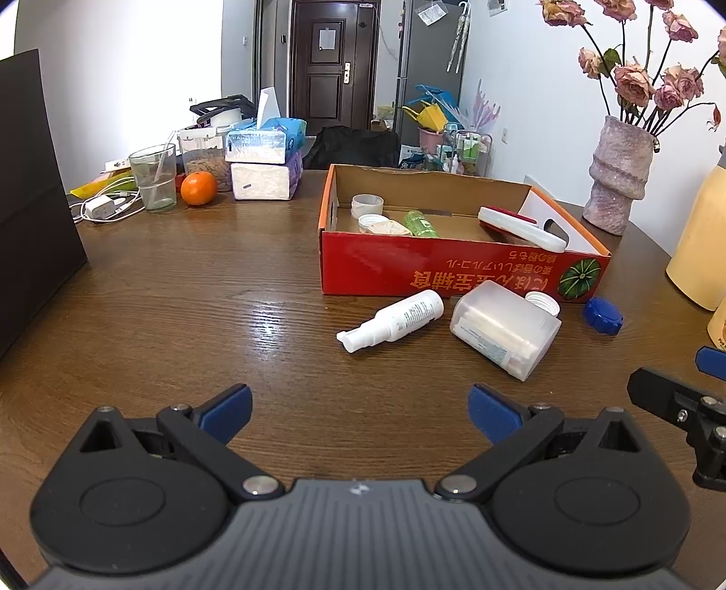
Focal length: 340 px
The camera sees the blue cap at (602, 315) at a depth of 31.1 cm.
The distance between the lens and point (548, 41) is 106.2 cm.
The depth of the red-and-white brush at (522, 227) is 34.2 cm.
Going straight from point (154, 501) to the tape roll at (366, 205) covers 45.0 cm.
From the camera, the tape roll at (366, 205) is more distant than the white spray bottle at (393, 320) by 18.5 cm.
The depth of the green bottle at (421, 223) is 40.5 cm.
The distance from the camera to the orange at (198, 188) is 48.5 cm.
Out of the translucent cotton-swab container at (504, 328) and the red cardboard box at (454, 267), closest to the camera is the translucent cotton-swab container.
